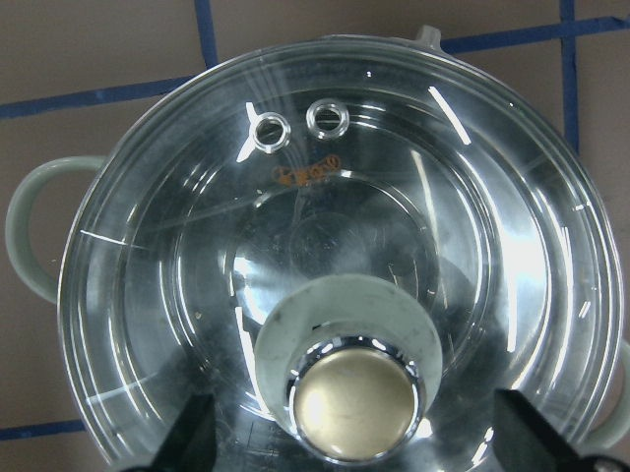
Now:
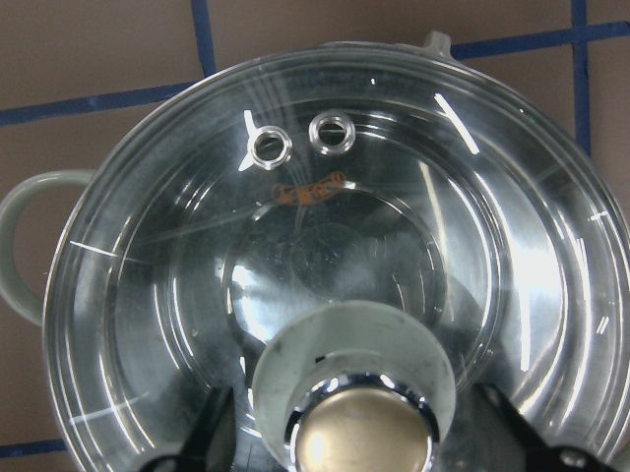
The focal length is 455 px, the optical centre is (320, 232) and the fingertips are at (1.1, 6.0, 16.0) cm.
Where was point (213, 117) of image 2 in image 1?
[217, 105]
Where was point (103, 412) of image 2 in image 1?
[117, 391]
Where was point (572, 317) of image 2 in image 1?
[555, 301]
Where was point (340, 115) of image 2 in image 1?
[335, 102]
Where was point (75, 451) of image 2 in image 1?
[92, 428]
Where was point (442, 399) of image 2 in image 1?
[430, 366]
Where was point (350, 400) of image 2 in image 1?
[344, 360]
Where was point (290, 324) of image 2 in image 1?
[289, 296]
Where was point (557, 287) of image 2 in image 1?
[542, 272]
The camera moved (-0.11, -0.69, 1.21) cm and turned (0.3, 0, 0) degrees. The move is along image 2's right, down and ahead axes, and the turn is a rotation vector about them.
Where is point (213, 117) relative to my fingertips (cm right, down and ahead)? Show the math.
In image 1: (217, 105)
Lens distortion: small
Without the rotation = (217, 105) rotated by (-0.3, 0, 0) degrees = (217, 108)
Parallax in y = 108 - 117 = -9 px, too small to triangulate
Depth: about 17.6 cm
Right of the camera = (x - centre x) * depth / focal length = (213 - 320) * 17.6 / 455 = -4.1 cm
Down from the camera = (y - centre y) * depth / focal length = (117 - 232) * 17.6 / 455 = -4.4 cm
Offset = (right, down, depth) - fingertips = (-4.1, -4.4, 17.6) - (1.1, 6.0, 16.0) = (-5.2, -10.4, 1.6) cm
Between the fingers? no
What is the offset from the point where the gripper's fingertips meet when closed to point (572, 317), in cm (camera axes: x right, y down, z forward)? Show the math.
In image 1: (555, 301)
Lens distortion: small
Without the rotation = (555, 301) rotated by (-0.3, 0, 0) degrees = (555, 303)
Parallax in x = 555 - 572 = -17 px
Pixels from centre = 555 - 320 = 235 px
Depth = (focal length * move right - pixels from centre * move ahead) / parallax = (455 * (-0.11) - 235 * 1.21) / (-17) = (-50.05 - 284.35) / (-17) = -334.4 / (-17) = 19.7 cm
Right of the camera = (x - centre x) * depth / focal length = (572 - 320) * 19.7 / 455 = 10.9 cm
Down from the camera = (y - centre y) * depth / focal length = (317 - 232) * 19.7 / 455 = 3.7 cm
Offset = (right, down, depth) - fingertips = (10.9, 3.7, 19.7) - (1.1, 6.0, 16.0) = (9.8, -2.3, 3.7) cm
Between the fingers? no
